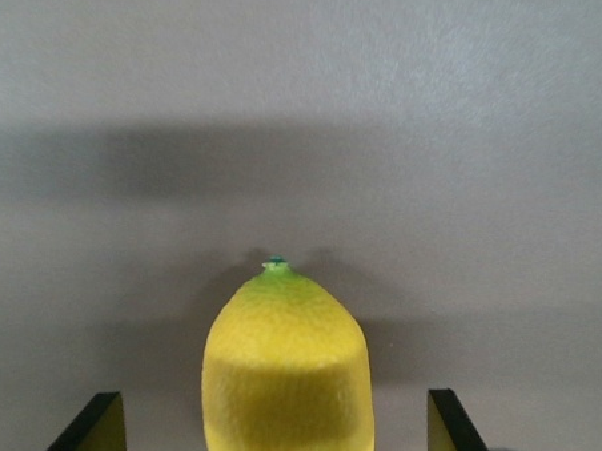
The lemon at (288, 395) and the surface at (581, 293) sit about 0.119 m from each other.
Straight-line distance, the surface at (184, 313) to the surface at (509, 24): 0.159 m.
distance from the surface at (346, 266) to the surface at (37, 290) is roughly 0.120 m
